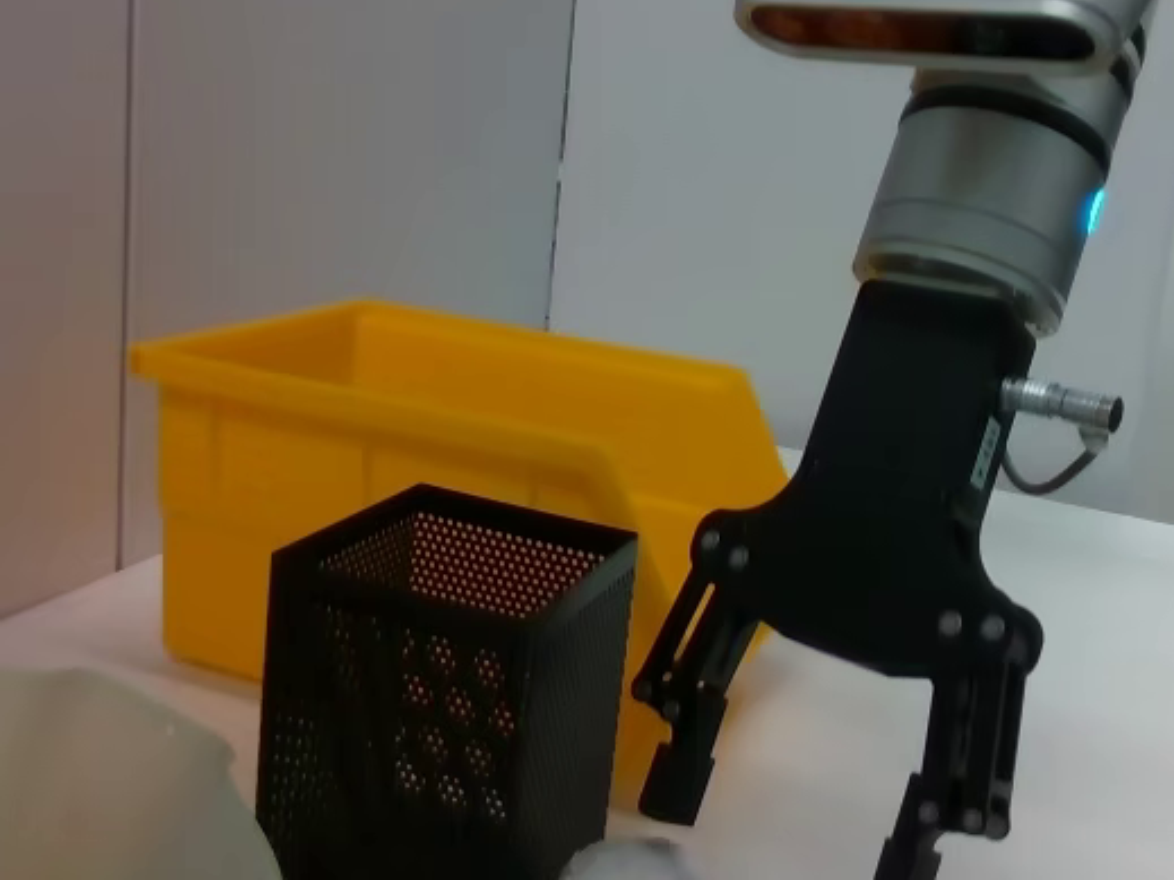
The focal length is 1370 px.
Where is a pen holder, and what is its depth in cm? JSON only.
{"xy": [442, 702], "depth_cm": 32.9}
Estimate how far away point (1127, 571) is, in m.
0.726
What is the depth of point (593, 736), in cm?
37.4
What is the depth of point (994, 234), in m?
0.339
